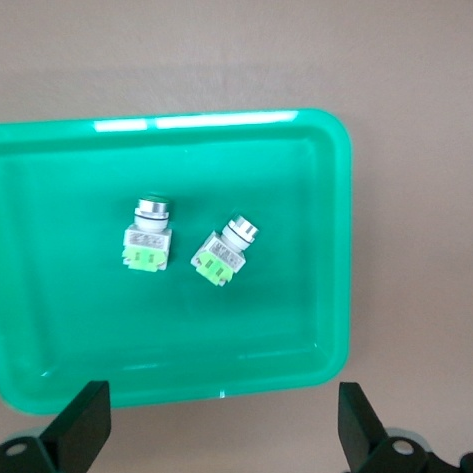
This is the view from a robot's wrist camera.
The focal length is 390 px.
[request] How far to go forward till I'm level with the green tray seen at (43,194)? Use centimeters.
[reply] 18.4
[request] If the end effector should aim straight at the green tray, what in-plane move is needed? Use centimeters. Positive means right and down.
[reply] (-17.3, -9.0)
